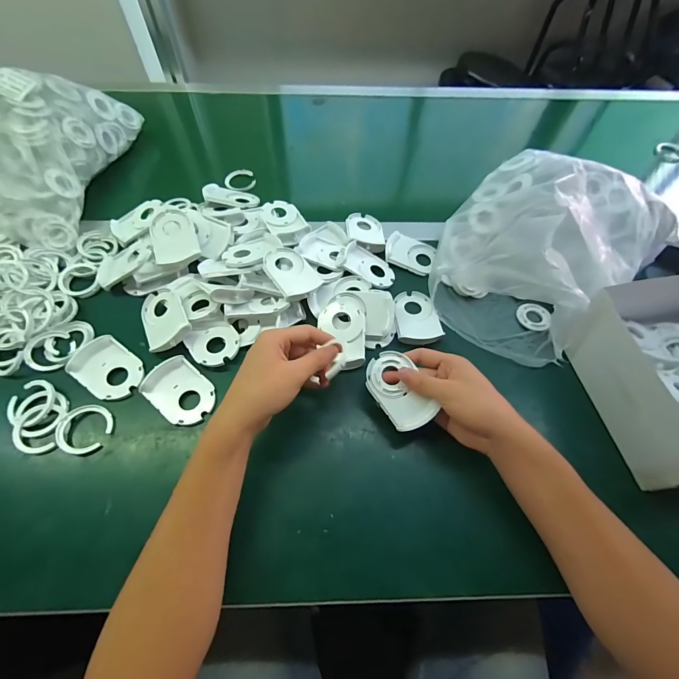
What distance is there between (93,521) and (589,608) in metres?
0.449

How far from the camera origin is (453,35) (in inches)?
64.16

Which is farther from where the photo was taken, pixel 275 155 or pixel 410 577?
pixel 275 155

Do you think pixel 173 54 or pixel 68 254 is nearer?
pixel 68 254

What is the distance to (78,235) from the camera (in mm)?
508

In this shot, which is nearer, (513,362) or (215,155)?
(513,362)

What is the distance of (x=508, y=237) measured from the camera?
41.4 centimetres

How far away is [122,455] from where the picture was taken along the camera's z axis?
35.9 cm

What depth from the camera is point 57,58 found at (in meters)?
1.724

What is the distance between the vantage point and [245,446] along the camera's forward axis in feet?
0.958

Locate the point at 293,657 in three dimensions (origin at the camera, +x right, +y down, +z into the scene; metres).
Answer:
(-0.061, 0.424, 0.455)

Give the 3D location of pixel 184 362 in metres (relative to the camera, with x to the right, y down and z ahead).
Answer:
(-0.185, 0.028, 0.407)

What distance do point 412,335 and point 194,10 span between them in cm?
195.0

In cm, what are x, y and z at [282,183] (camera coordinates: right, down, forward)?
(-36.5, -99.1, 216.8)

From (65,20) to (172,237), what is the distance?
7.300 ft

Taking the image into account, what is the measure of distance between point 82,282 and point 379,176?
2.294 meters

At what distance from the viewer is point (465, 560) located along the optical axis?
1.054 feet

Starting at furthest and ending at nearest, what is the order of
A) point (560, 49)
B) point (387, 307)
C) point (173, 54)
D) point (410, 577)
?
1. point (560, 49)
2. point (173, 54)
3. point (387, 307)
4. point (410, 577)

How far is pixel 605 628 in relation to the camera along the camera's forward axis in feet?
0.894

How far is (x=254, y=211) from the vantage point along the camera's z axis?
1.755 ft

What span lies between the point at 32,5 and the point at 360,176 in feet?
6.030

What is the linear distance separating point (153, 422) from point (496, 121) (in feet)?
7.265

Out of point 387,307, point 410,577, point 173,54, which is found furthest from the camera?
point 173,54
